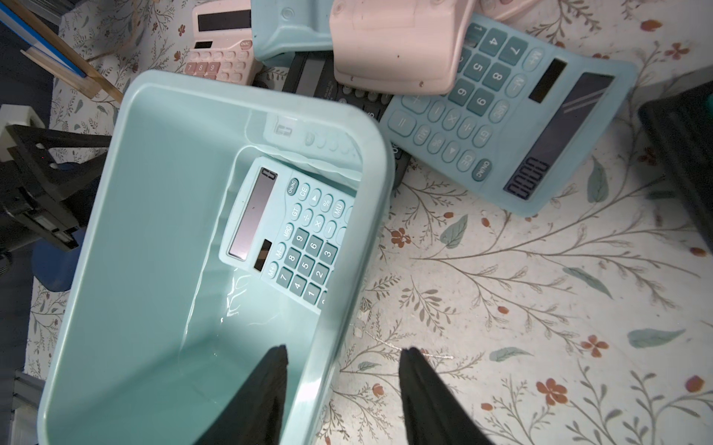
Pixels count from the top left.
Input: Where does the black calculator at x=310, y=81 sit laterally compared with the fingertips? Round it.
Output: 0.04 meters left
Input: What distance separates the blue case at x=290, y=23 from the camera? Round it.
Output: 0.24 meters
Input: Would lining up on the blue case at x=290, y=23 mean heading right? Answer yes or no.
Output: no
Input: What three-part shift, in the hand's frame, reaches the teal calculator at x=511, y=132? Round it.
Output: 0.13 meters right, 0.06 meters up and 0.15 meters forward
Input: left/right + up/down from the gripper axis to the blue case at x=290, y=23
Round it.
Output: 0.05 meters left and 0.14 meters up
